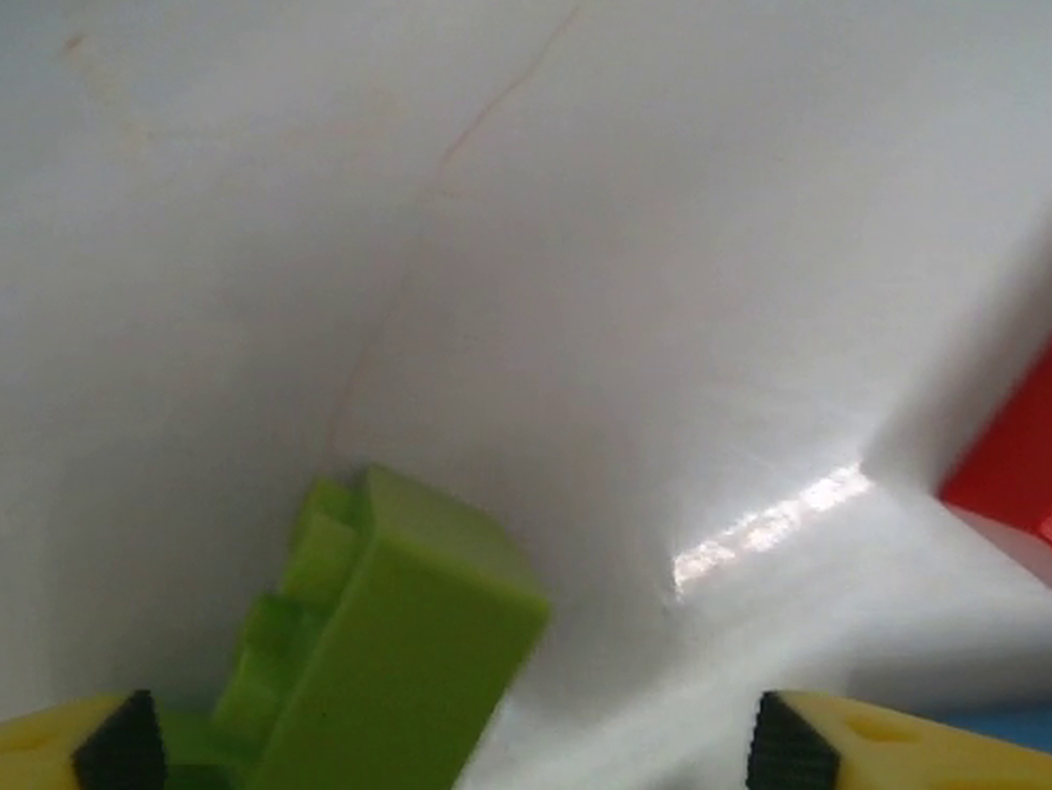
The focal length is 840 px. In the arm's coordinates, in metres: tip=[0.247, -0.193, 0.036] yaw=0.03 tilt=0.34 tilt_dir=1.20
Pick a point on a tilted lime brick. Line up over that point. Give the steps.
Tilted lime brick: at (397, 682)
Going straight down, the gripper lands at: (451, 734)
Gap right in the picture ≈ -0.007 m
Gap up in the picture ≈ 0.012 m
Picture right, in the arm's axes = (cos(yaw), sin(yaw)) = (cos(0.03), sin(0.03)) = (1.000, 0.030)
Picture up, in the arm's axes = (-sin(yaw), cos(yaw)) = (-0.030, 1.000)
Move = gap right × picture right + gap up × picture up = -0.007 × (1.000, 0.030) + 0.012 × (-0.030, 1.000) = (-0.007, 0.012) m
Goal = tip + move = (0.247, -0.193) + (-0.007, 0.012) = (0.240, -0.181) m
Length of the move = √((-0.007)² + 0.012²) = 0.014 m
Lined up already (within 0.02 m)? 0.014 < 0.02, so yes
